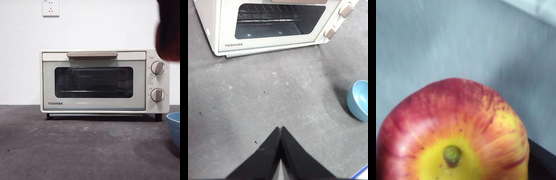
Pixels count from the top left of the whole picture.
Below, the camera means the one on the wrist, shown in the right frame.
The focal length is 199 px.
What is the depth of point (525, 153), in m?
0.08
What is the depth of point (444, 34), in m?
0.30
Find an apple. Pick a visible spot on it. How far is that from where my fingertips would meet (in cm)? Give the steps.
Where the fingertips would meet: pixel (457, 138), depth ≈ 12.3 cm
Apple: pixel (452, 139), depth ≈ 7.3 cm
Ahead = object depth − fingertip depth = 7.3 − 12.3 = -5.0 cm
Right of the fingertips ≈ -0.2 cm
Down from the fingertips ≈ -1.2 cm
Straight-line distance = √(ahead² + right² + down²) = √((-5.0)² + (-0.2)² + (-1.2)²) = 5.1 cm
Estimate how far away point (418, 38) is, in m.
0.30
